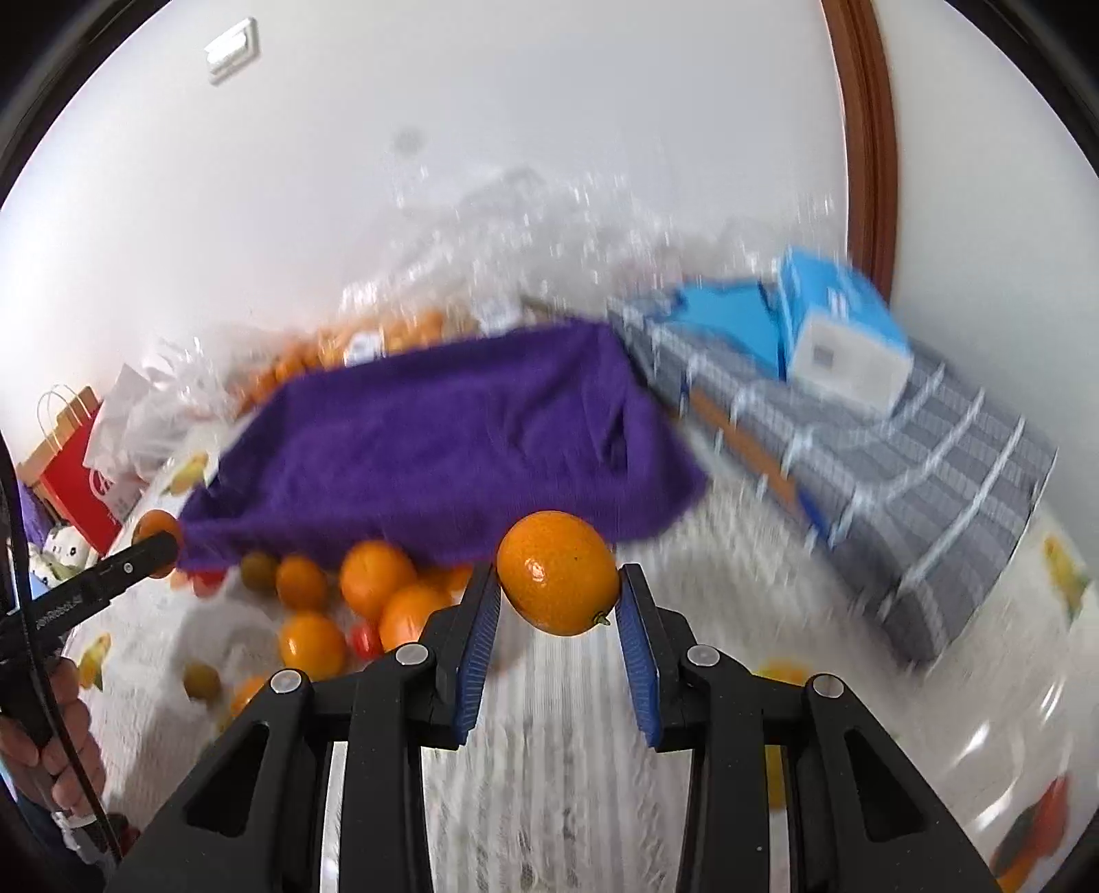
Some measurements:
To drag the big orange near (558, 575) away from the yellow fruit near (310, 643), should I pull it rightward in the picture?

yes

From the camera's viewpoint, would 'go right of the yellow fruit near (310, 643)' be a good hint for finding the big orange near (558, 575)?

yes

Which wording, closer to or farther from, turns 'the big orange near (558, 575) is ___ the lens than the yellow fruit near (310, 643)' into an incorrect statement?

farther from

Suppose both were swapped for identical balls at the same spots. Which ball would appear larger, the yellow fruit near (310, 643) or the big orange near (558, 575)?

the big orange

